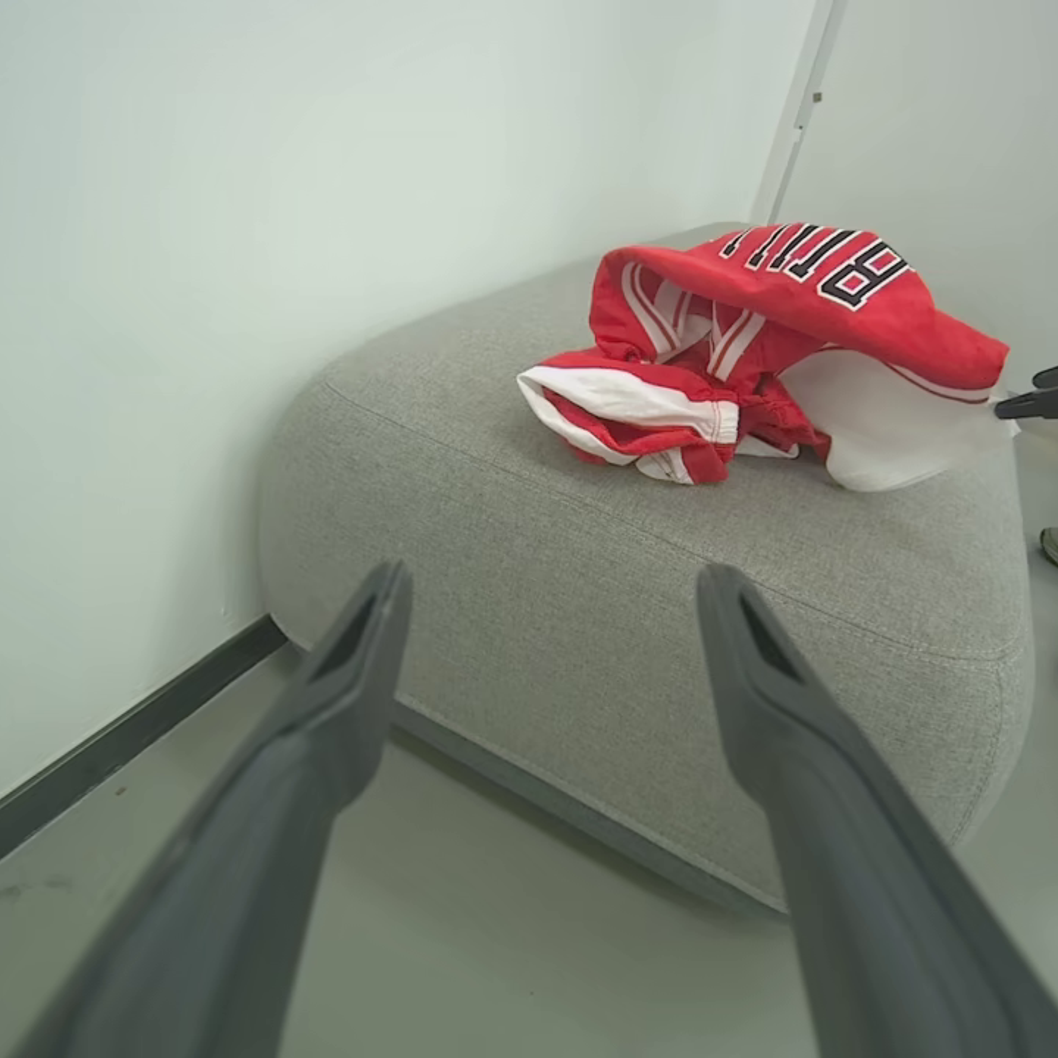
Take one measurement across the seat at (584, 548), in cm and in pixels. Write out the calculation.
Physical span ≈ 55.5 cm
Opposite edges: (282, 412), (1020, 745)
Apparent span = √((1020 − 282)² + (745 − 412)²) = 810 px
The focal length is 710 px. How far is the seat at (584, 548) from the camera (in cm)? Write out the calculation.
Depth = focal length × physical span ÷ apparent span = 710 × 55.5 ÷ 810 = 48.6 cm
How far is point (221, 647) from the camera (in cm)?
65.6
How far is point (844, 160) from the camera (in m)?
1.715
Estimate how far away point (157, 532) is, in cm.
53.5
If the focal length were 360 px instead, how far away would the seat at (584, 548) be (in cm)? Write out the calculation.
Depth = focal length × physical span ÷ apparent span = 360 × 55.5 ÷ 810 = 24.7 cm
